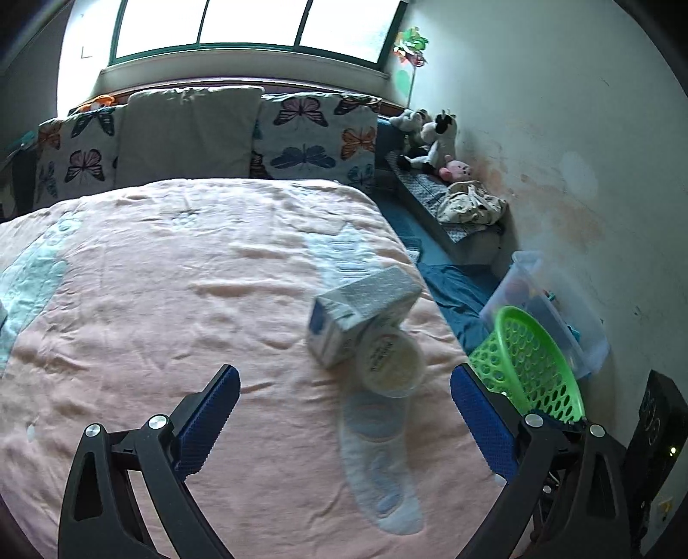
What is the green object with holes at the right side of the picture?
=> A plastic basket
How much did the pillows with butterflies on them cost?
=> Can't tell from the photo
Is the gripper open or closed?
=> Open
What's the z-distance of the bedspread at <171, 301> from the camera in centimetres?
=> approximately 24.0 cm
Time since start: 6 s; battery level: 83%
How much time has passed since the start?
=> 6 seconds have passed since the start.
